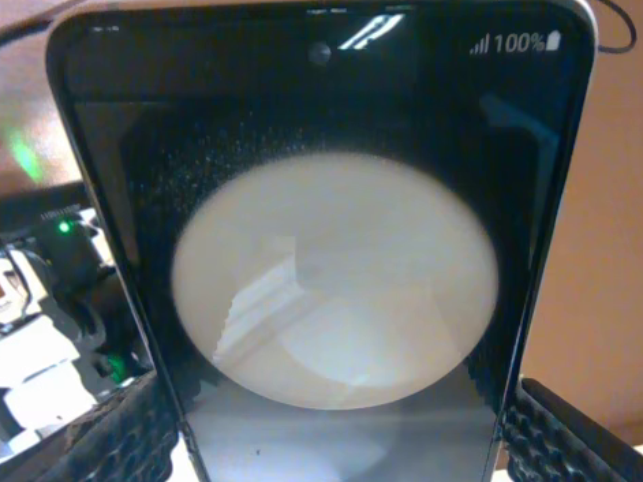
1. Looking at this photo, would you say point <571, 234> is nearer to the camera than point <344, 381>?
no
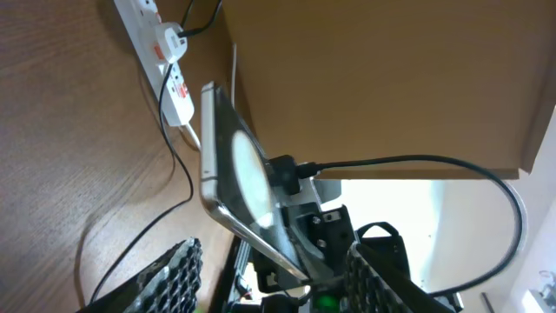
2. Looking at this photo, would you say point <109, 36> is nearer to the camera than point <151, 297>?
no
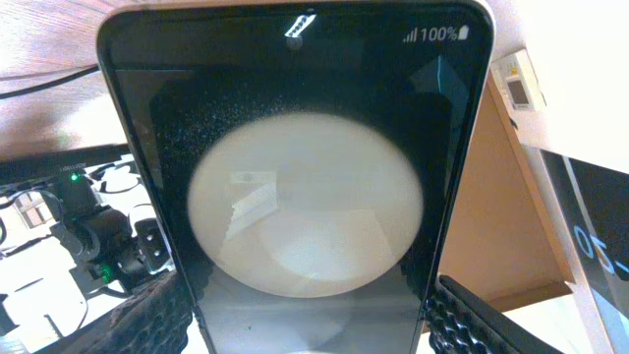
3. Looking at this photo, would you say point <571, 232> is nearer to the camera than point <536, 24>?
no
